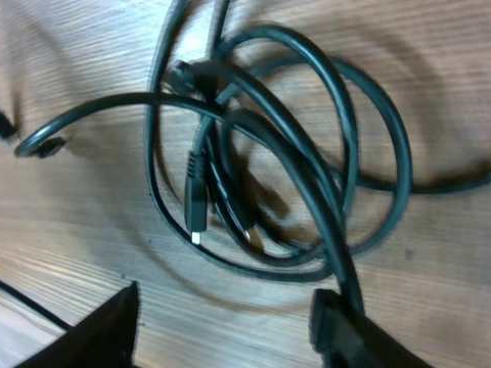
how far left or right do the fingers have to go to be in line with the small plug at pixel (195, 200)
Answer in cm.
Answer:
Left 1.8 centimetres.
Tell me the distance from the camera to the small plug at pixel (195, 200). Answer in cm.
Answer:
17.5 centimetres.
